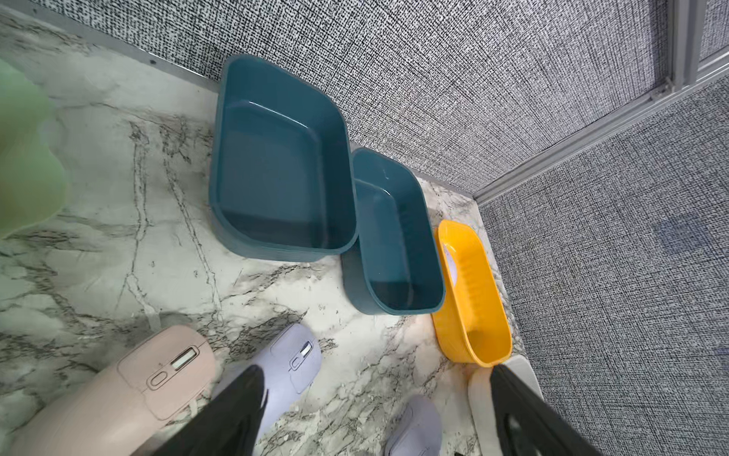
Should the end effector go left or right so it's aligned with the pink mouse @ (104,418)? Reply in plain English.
With respect to the fingers, the pink mouse @ (104,418) is located on the left.
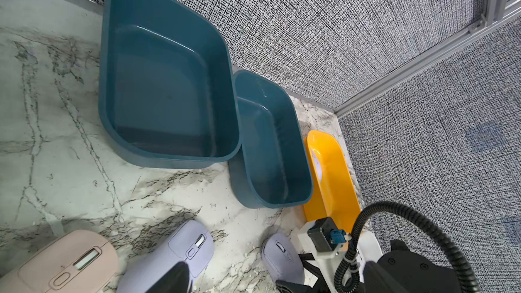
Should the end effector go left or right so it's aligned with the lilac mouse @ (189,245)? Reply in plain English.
With respect to the fingers, the lilac mouse @ (189,245) is located on the left.
